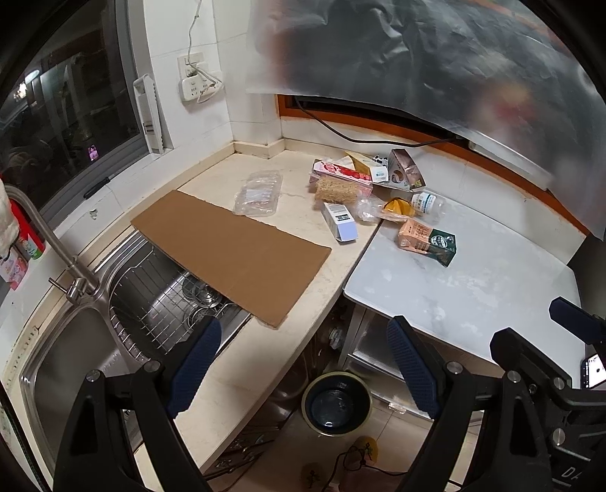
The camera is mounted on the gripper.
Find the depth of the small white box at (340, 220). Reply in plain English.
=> I'd say 15.8 in.
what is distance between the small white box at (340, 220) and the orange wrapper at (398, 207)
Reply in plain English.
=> Best guess: 4.9 in.
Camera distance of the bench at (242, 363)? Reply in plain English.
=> Roughly 10.9 in from the viewpoint.
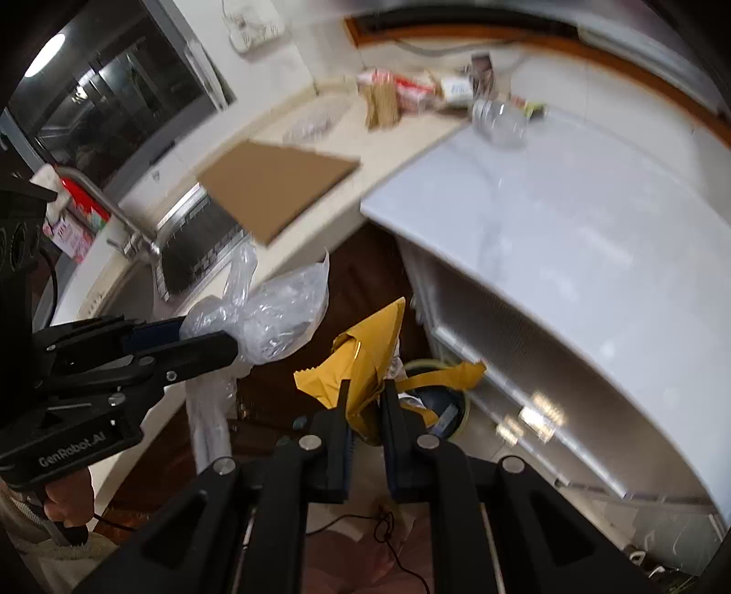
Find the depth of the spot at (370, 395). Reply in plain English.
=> I'd say 4.1 in.
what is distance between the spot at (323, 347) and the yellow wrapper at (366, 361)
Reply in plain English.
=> Best guess: 14.3 in.
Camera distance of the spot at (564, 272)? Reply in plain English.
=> Roughly 7.3 in from the viewpoint.
